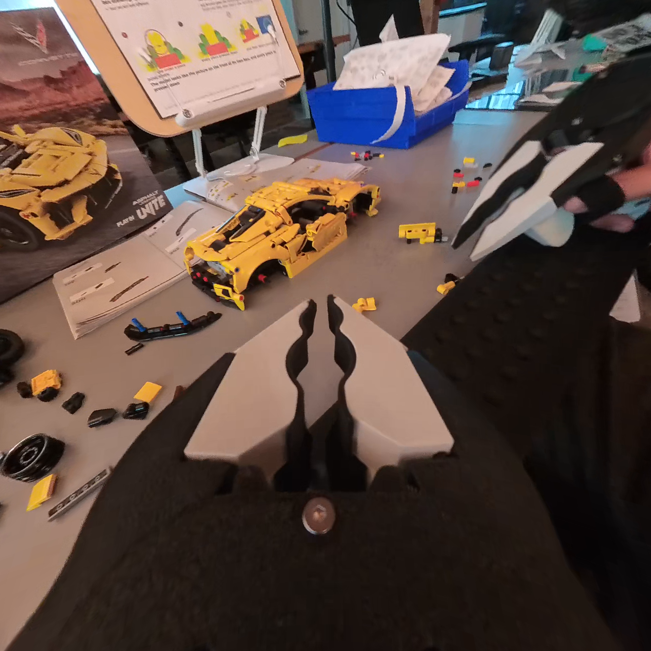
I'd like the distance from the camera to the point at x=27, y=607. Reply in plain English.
Looks like 15.1 centimeters.

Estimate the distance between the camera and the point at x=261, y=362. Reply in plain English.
Around 9.1 centimeters.

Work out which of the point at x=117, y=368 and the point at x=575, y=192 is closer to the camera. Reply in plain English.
That would be the point at x=575, y=192.

